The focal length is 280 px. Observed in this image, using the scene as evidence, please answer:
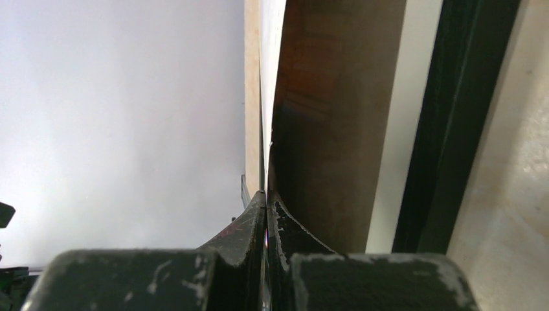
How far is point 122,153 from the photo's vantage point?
701 mm

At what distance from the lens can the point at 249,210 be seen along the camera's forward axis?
4.42 inches

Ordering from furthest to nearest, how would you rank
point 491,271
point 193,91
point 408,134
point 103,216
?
point 103,216
point 193,91
point 408,134
point 491,271

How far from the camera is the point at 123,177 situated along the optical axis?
0.73 meters

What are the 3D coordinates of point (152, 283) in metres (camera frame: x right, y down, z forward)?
(-0.014, 0.014, 0.031)

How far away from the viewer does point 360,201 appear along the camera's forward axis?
16.7cm

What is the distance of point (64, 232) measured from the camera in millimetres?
749

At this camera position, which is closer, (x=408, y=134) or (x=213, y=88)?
(x=408, y=134)

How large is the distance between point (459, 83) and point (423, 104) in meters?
0.02

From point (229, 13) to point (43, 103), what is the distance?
463 mm

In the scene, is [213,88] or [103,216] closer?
[213,88]

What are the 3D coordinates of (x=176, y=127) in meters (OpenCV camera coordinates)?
(-0.248, -0.076, 0.705)

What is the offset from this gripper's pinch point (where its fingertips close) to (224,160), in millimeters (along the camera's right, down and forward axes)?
(-135, -12, 623)

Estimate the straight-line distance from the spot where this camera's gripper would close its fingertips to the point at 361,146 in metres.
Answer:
0.06

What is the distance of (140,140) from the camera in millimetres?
699

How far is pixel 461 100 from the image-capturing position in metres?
0.10

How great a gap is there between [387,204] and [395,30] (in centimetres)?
8.5

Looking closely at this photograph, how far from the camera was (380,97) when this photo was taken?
14.5cm

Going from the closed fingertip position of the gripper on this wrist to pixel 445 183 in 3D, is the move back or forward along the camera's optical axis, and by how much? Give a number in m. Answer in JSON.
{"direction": "back", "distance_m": 0.042}

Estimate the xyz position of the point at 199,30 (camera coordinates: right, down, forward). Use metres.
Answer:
(-0.169, -0.287, 0.627)

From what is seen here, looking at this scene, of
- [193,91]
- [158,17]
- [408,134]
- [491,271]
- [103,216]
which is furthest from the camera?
[103,216]

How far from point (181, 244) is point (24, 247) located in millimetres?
401

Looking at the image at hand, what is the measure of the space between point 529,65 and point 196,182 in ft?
2.51

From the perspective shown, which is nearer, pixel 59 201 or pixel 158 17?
pixel 158 17

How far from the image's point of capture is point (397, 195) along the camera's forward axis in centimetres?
13.6

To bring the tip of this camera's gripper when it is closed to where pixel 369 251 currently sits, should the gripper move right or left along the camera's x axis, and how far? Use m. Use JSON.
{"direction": "right", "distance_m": 0.059}

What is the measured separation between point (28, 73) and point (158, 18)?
299 mm
